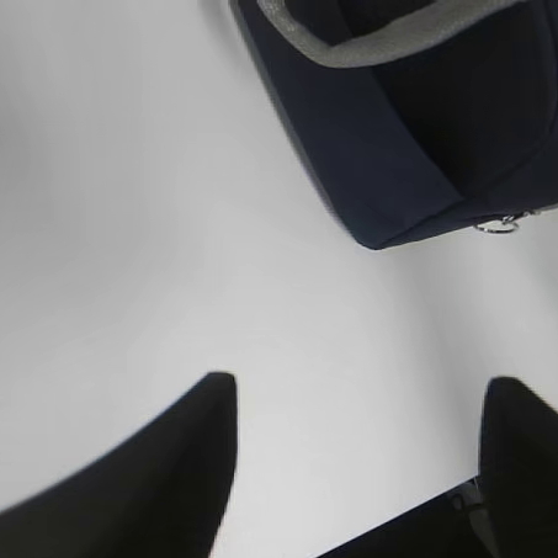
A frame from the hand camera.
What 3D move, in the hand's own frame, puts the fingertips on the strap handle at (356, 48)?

Left 0.003 meters, then up 0.070 meters, then forward 0.174 meters

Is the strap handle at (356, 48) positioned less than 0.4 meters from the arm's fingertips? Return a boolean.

True

